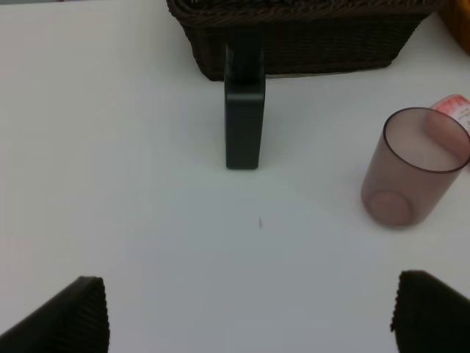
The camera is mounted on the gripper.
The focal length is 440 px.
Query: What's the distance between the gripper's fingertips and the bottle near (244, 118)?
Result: roughly 270 millimetres
